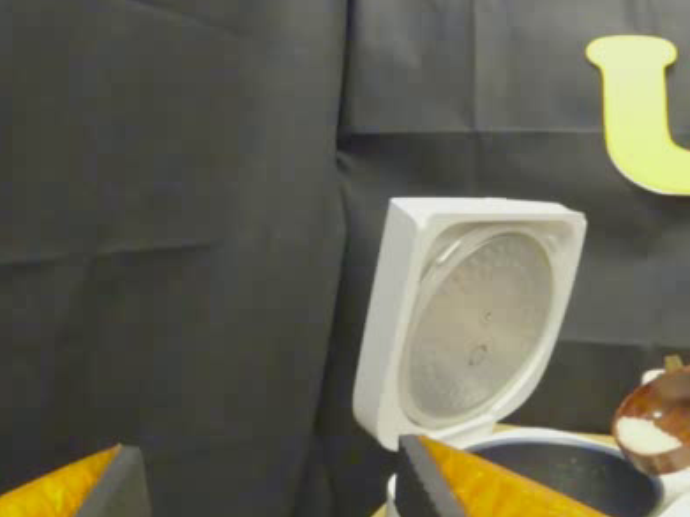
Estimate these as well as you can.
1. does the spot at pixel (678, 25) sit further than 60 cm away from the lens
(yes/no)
Yes.
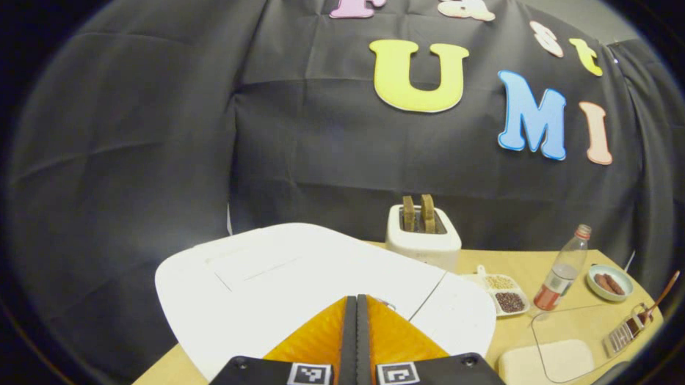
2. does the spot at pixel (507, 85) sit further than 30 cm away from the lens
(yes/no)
Yes.
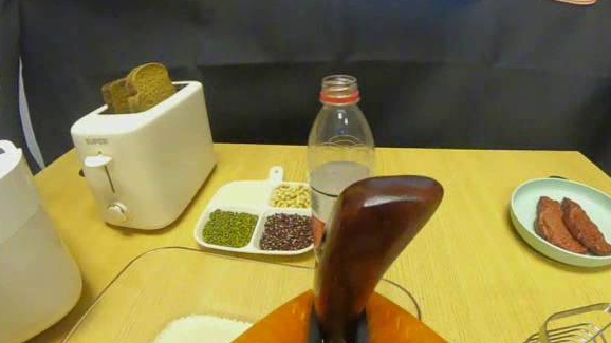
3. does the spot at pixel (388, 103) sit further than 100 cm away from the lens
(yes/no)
No.
